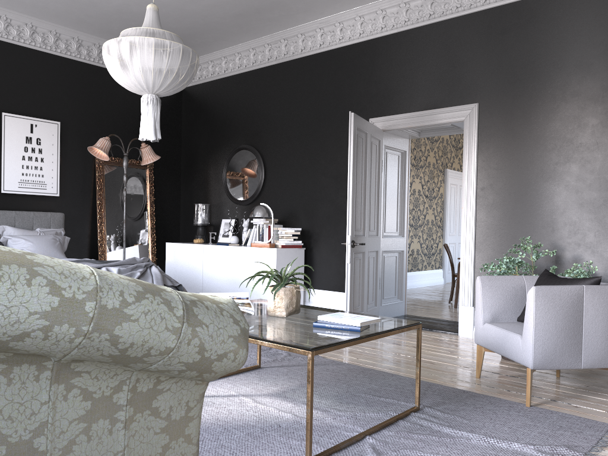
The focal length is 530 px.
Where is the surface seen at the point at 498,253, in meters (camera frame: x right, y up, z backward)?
(2.04, -0.15, -5.53)

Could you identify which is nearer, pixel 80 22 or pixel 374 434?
pixel 374 434

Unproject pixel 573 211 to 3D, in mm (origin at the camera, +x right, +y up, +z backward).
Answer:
(2587, 264, -5059)

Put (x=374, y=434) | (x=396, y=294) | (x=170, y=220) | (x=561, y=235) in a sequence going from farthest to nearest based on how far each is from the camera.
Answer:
1. (x=170, y=220)
2. (x=396, y=294)
3. (x=561, y=235)
4. (x=374, y=434)

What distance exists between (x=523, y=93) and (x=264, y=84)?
12.5ft

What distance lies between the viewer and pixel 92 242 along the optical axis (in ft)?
25.9

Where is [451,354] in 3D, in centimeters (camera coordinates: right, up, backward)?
(137, -108, -491)

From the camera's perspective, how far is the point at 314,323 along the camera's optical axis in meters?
3.05

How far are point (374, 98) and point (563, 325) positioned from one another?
3.96m

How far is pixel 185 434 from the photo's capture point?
1514 millimetres

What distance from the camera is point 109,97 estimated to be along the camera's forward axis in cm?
806

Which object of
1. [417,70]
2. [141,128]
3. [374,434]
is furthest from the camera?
[417,70]

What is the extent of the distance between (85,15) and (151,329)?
7.09 meters

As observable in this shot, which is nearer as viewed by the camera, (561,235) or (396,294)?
(561,235)

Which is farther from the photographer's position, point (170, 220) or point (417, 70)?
point (170, 220)

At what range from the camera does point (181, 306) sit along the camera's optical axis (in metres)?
1.24

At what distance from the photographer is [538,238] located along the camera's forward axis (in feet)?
17.3

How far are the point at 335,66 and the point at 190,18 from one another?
6.68 feet

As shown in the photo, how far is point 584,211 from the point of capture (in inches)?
197

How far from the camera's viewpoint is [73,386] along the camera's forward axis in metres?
1.23

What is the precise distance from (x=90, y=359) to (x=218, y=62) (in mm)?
7907

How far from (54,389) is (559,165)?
16.7 feet

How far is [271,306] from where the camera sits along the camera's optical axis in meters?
3.39
